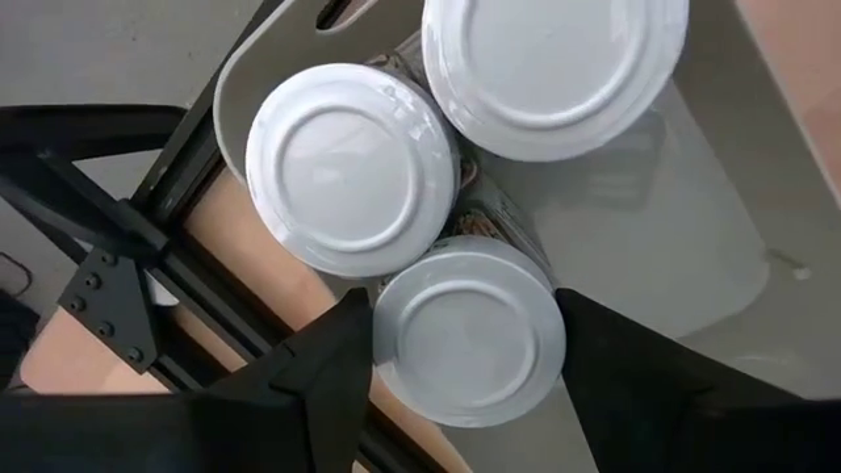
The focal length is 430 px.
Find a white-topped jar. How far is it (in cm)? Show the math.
Position in the image: (351, 151)
Endpoints: (250, 136), (453, 204)
Apparent span = √((453 - 250)² + (204 - 136)²) = 214 px
True span ≈ 4.6 cm
Distance = focal length × true span / apparent span = 430 × 4.6 / 214 = 9.2 cm
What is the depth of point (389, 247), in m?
0.093
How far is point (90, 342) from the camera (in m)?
0.254
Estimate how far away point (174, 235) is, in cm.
20.3
